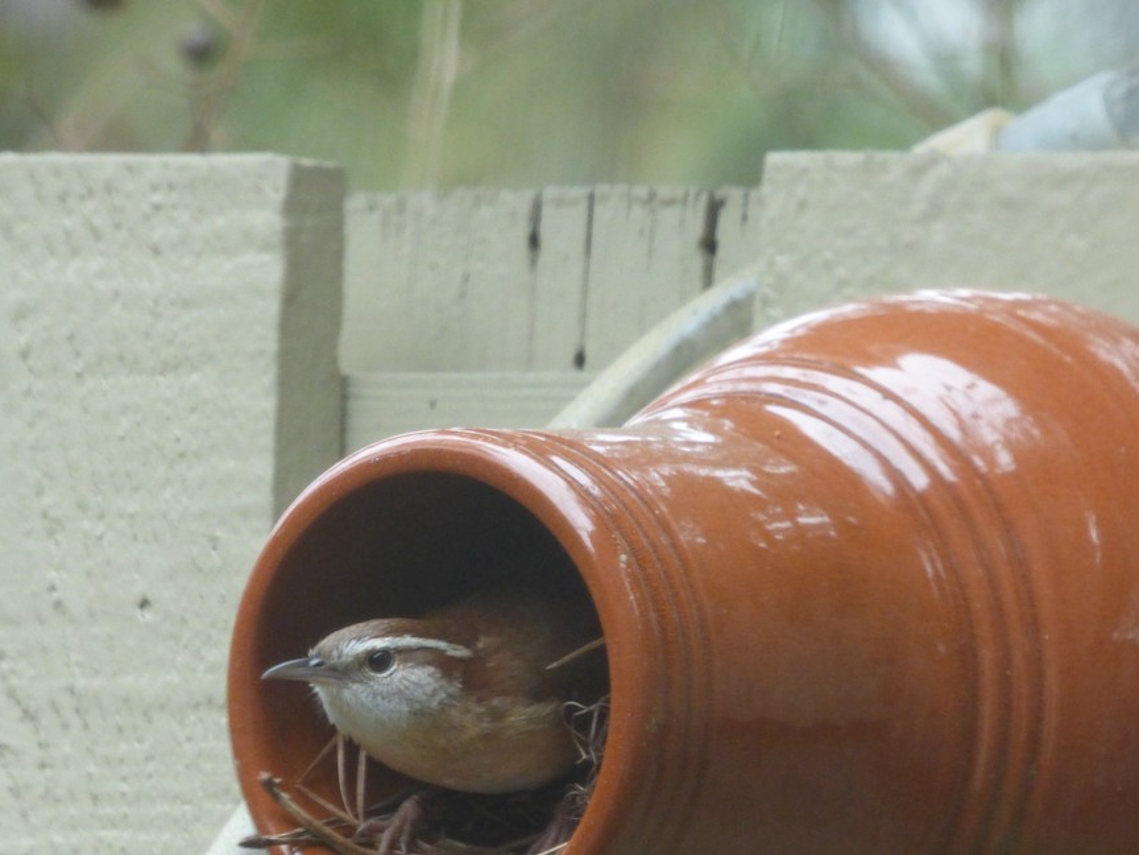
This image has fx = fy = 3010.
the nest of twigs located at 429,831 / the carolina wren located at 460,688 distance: 3.0 centimetres
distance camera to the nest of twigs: 56.0 centimetres
